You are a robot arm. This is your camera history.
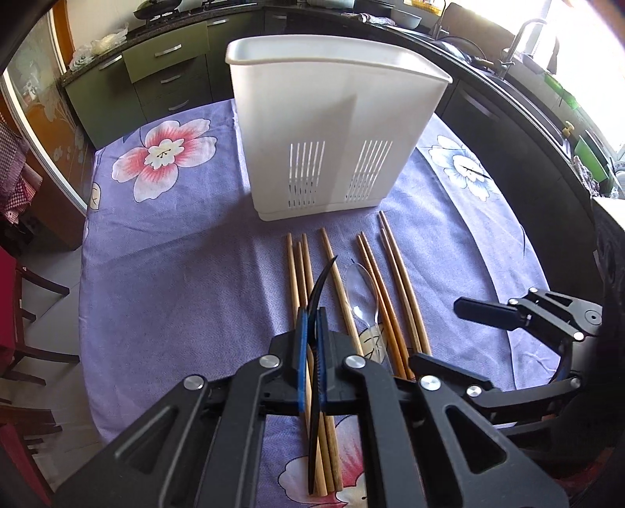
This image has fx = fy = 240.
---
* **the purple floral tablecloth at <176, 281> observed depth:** 198 mm
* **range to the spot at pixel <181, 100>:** 1168 mm
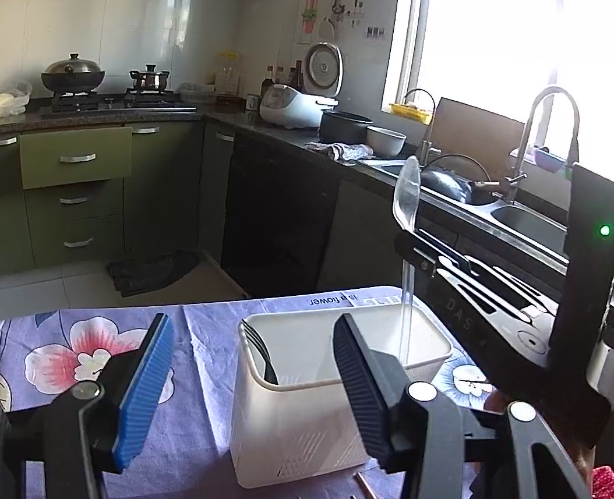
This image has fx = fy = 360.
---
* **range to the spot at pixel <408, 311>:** 276 mm
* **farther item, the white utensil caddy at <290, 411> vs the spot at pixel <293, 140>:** The spot at pixel <293, 140>
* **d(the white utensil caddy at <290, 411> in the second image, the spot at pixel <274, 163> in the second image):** 1163 mm
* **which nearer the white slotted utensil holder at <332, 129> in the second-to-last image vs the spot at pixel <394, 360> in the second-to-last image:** The white slotted utensil holder at <332, 129> in the second-to-last image
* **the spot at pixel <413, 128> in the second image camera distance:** 1464 mm
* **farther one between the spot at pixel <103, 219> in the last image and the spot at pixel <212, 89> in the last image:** The spot at pixel <212, 89> in the last image
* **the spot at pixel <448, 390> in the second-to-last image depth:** 61 mm
